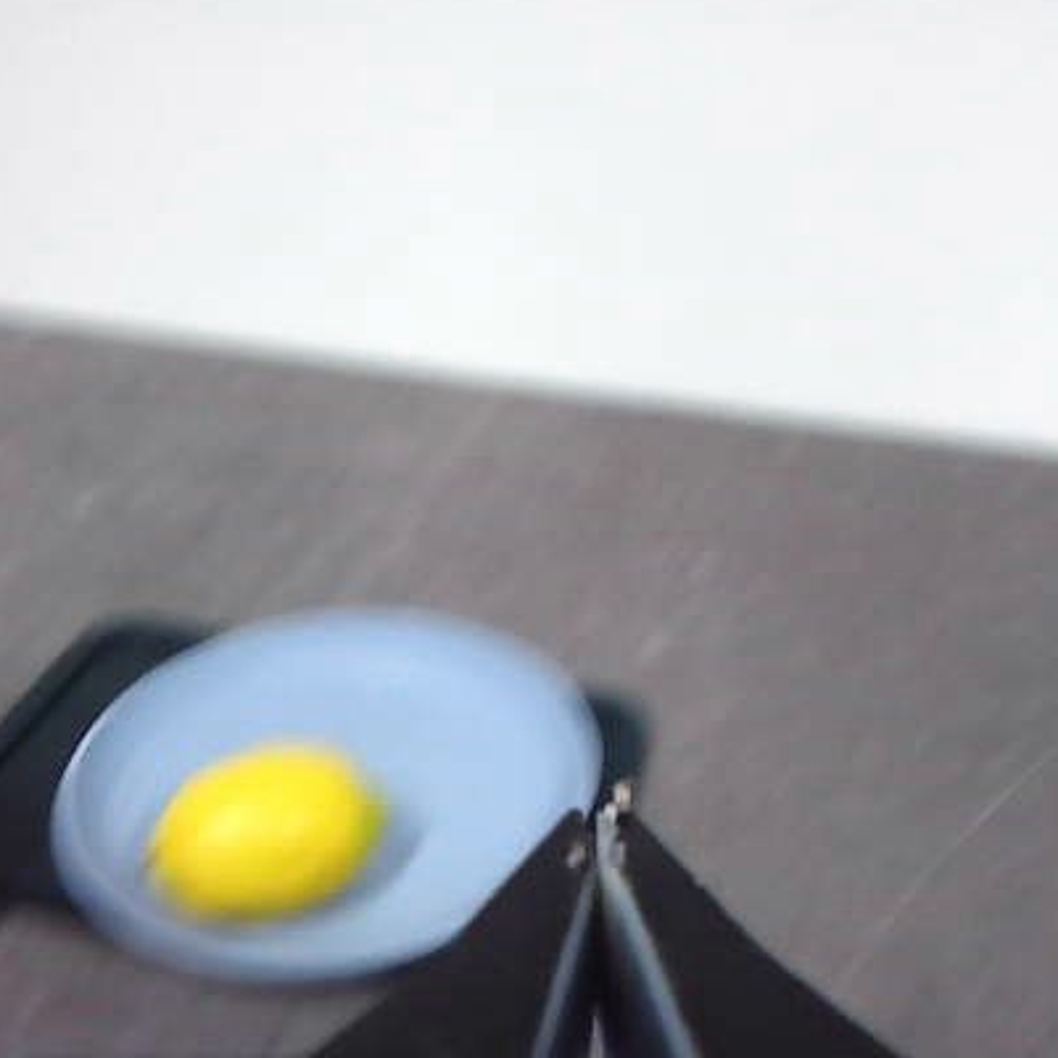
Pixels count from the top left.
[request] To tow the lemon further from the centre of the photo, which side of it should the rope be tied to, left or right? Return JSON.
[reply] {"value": "left"}
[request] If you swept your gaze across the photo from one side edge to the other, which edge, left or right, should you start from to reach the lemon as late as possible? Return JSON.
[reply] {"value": "right"}
